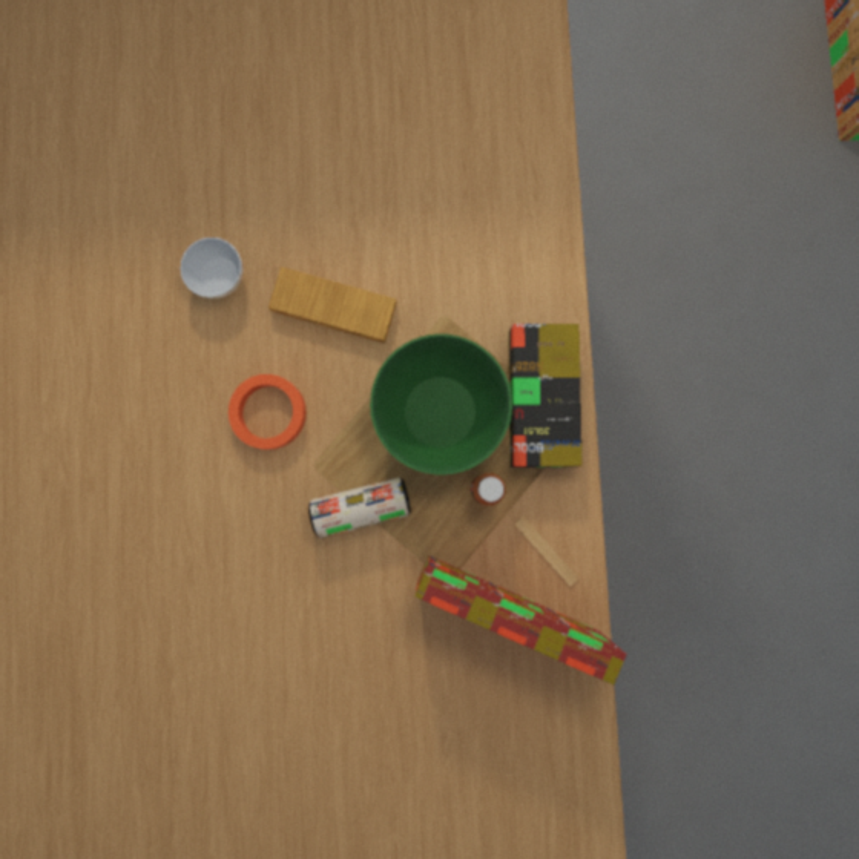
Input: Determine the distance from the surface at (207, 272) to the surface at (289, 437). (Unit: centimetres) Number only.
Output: 27
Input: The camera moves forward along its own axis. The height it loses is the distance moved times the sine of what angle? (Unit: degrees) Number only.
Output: 85
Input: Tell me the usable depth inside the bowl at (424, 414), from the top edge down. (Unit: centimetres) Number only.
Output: 10
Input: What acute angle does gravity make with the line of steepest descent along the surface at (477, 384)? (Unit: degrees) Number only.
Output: 34
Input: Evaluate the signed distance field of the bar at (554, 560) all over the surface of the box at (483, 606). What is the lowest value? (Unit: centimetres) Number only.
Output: 4
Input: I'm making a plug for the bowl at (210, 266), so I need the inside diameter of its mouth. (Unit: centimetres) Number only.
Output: 8
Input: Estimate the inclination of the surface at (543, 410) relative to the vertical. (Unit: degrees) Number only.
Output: 90
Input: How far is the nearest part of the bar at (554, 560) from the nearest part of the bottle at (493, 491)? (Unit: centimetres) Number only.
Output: 4
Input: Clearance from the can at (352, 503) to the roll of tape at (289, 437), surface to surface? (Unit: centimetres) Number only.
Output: 9
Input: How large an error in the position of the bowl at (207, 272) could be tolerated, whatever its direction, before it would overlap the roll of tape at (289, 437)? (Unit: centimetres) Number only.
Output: 12
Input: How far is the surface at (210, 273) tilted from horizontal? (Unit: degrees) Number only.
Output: 1
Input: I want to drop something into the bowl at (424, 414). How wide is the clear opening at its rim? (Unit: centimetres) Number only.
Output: 17
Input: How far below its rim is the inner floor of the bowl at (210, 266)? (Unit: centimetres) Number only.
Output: 4
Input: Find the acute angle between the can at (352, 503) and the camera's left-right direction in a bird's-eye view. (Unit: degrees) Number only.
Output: 14
